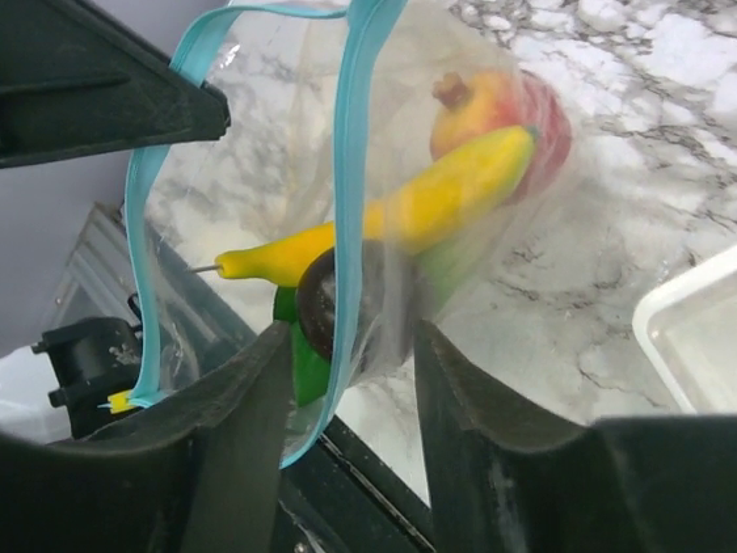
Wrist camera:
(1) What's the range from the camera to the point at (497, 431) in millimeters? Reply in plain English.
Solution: About 71mm.
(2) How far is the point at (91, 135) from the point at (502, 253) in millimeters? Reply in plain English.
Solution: approx 278mm
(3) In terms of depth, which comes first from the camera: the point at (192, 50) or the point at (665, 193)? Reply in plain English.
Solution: I'd say the point at (192, 50).
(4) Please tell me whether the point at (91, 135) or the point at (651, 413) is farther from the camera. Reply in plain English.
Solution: The point at (651, 413) is the farther one.
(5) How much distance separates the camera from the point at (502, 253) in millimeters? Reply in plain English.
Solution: Looks like 373mm.
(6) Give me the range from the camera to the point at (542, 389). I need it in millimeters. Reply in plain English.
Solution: Roughly 348mm from the viewpoint.
